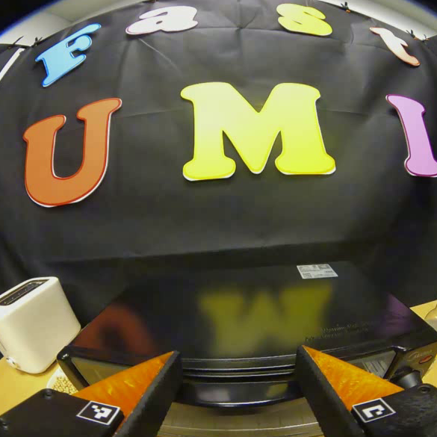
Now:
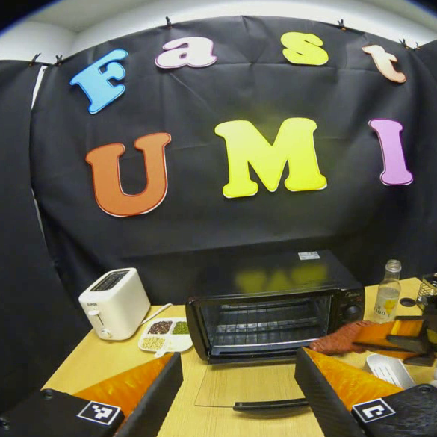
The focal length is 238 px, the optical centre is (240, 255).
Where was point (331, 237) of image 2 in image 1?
[341, 244]
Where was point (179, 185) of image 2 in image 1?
[124, 163]
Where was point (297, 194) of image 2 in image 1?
[293, 179]
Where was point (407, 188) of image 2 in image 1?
[433, 183]
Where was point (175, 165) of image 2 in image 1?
[121, 137]
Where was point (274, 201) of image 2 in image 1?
[259, 188]
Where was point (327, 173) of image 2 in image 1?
[336, 153]
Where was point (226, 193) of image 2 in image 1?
[188, 173]
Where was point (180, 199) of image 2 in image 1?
[124, 182]
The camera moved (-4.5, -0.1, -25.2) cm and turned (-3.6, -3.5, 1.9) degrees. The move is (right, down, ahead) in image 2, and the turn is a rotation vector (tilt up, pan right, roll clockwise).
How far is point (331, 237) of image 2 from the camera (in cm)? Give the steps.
Match in image 1: (341, 244)
Lens distortion: too large to triangulate
Depth by eye ≈ 73.7 cm
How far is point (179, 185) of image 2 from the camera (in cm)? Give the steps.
Match in image 1: (124, 163)
Lens distortion: too large to triangulate
Depth by eye ≈ 69.3 cm
